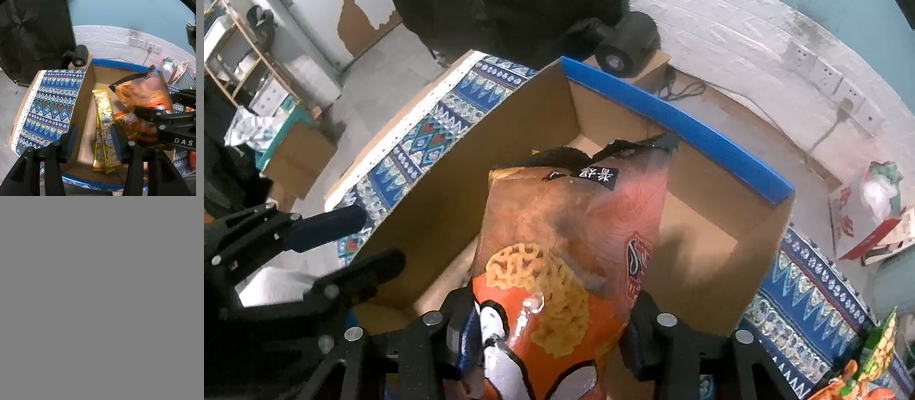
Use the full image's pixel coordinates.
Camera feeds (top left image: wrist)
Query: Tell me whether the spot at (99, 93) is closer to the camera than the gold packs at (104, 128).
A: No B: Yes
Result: A
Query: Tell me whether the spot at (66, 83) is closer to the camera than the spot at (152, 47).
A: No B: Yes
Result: B
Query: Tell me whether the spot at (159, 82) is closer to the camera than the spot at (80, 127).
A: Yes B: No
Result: A
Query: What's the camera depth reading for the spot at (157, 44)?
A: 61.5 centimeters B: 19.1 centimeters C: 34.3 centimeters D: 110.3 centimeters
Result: A
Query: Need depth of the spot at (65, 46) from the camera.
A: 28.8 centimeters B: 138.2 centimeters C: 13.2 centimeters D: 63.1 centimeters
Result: D
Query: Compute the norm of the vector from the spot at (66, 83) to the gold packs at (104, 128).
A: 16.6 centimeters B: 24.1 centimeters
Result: B
